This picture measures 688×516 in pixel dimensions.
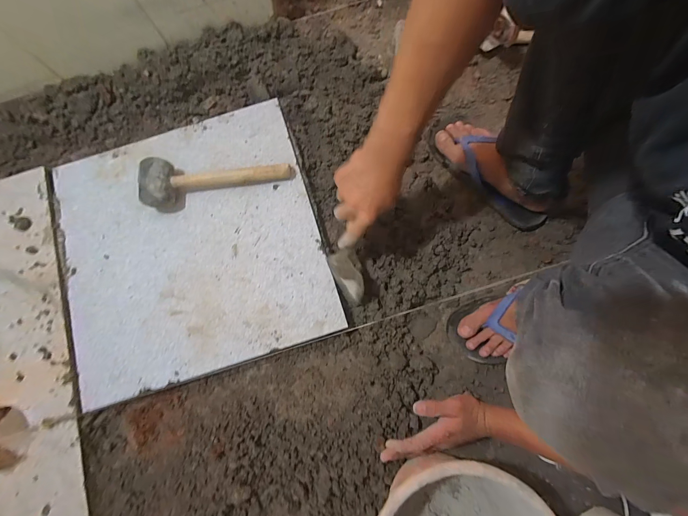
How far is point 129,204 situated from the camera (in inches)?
23.30

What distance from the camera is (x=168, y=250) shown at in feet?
1.86

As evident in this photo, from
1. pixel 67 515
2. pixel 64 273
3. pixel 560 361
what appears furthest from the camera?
pixel 64 273

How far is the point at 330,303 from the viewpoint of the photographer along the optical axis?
536mm

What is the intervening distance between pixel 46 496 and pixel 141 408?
0.18 meters

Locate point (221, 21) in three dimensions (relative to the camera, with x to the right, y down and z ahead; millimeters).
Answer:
(-272, -522, 649)

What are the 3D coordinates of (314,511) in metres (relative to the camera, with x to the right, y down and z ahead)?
(-0.050, 0.431, 0.499)

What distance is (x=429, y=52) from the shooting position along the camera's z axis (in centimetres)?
29.4

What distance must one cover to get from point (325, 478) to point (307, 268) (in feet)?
1.17

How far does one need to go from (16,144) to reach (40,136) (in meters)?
0.06

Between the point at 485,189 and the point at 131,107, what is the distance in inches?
31.24

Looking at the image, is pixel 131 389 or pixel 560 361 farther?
pixel 131 389

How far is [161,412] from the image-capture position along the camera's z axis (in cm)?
53.1

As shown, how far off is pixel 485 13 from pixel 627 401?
1.034 ft

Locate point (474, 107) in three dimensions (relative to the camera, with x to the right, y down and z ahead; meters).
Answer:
(0.286, -0.329, 0.641)

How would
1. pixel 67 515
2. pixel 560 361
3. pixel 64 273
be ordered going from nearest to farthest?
pixel 560 361, pixel 67 515, pixel 64 273

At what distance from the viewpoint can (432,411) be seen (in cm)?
46.1

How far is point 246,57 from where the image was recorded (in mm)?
641

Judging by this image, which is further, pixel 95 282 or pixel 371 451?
pixel 95 282

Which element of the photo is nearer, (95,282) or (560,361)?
(560,361)

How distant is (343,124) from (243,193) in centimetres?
24.3

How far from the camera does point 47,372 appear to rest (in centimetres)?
52.1

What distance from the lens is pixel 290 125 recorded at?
2.086 ft
